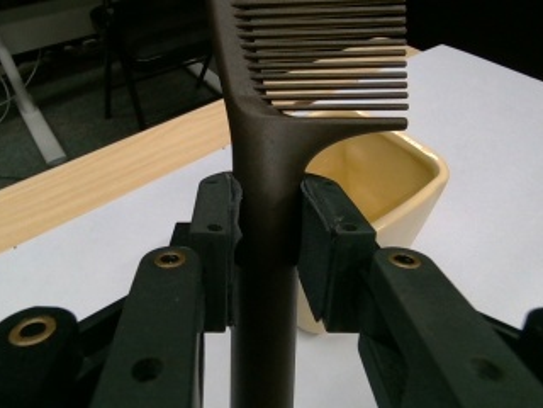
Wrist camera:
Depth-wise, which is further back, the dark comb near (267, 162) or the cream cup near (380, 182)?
The cream cup
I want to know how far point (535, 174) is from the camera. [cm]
36.4 centimeters
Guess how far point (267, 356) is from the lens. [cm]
10.5 centimeters
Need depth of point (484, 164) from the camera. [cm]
36.9 centimeters
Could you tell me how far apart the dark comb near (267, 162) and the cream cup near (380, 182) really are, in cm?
15.0 centimeters
